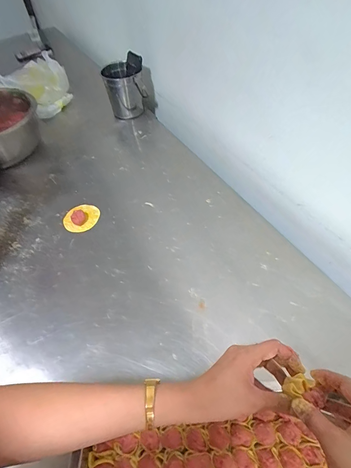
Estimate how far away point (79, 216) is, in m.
0.66
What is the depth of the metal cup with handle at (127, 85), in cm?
92.9
